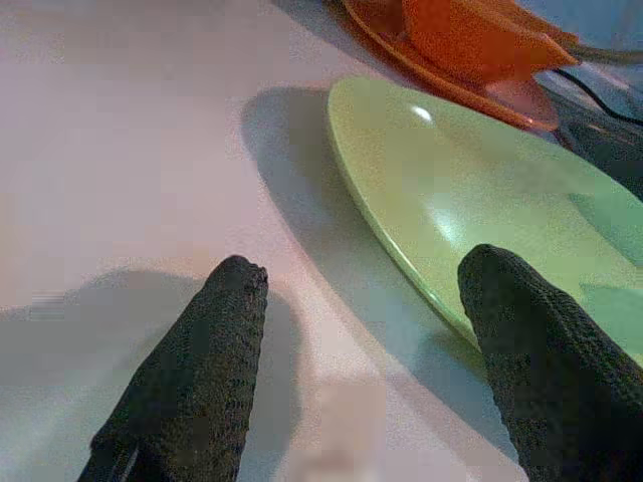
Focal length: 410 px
Input: Is the camera closer to the spot at pixel (348, 373) than to the spot at pixel (570, 278)? Return a boolean.
Output: True
Input: Say the depth of the spot at pixel (439, 459). Use centimeters.
Output: Approximately 11 centimeters
Input: Tell me the distance from the camera to the spot at pixel (68, 138). Use centimeters.
Output: Approximately 12 centimeters
Input: Estimate the distance between the camera and the spot at pixel (185, 259). Use centimeters.
Output: Approximately 11 centimeters
